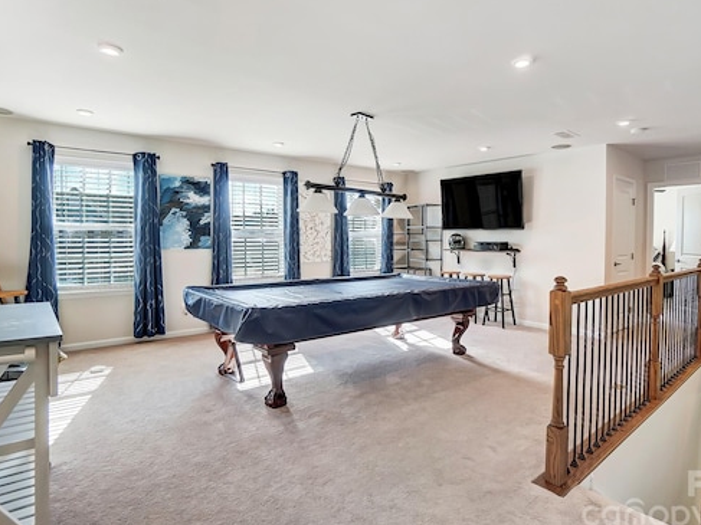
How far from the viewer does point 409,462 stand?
2352 mm

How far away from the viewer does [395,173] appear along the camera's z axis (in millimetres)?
7515

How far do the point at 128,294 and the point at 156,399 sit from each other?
2.19 meters

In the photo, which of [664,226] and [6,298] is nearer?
[6,298]

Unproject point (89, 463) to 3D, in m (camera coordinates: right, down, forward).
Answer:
(-1.47, 1.14, 2.45)

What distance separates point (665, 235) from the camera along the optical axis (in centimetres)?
753

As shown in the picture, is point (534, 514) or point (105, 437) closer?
point (534, 514)

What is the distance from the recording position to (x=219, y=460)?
243cm

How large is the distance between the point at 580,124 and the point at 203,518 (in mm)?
4516

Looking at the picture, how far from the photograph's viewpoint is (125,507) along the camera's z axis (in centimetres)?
205

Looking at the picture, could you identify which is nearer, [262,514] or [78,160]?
[262,514]

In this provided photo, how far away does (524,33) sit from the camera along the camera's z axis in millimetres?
2264

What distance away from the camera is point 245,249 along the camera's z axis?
595 centimetres

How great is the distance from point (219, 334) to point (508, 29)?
128 inches

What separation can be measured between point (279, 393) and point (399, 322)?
46.7 inches

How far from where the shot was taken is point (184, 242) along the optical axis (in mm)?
5384

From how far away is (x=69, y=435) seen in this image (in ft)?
9.20

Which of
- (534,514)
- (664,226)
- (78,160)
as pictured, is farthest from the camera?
(664,226)

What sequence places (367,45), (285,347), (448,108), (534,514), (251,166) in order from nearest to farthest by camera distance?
(534,514) → (367,45) → (285,347) → (448,108) → (251,166)

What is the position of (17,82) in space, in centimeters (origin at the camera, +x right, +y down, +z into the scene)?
(-259, -141, 332)

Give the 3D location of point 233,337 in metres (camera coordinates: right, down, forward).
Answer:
(-0.82, 0.53, 2.98)

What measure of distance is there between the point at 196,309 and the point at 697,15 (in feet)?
12.9

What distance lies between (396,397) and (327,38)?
262cm
